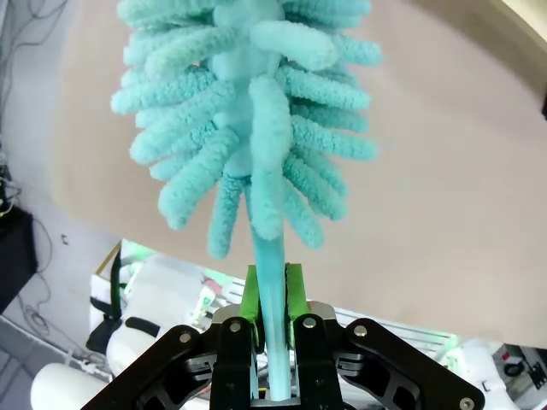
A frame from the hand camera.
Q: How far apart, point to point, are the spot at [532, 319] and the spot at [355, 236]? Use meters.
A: Approximately 0.497 metres.
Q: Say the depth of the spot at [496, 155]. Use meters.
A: Approximately 0.327 metres.
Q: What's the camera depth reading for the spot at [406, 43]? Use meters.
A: Approximately 0.279 metres.
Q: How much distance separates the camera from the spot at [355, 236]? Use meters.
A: Approximately 0.394 metres.
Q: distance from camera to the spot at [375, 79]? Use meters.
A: Approximately 0.302 metres.
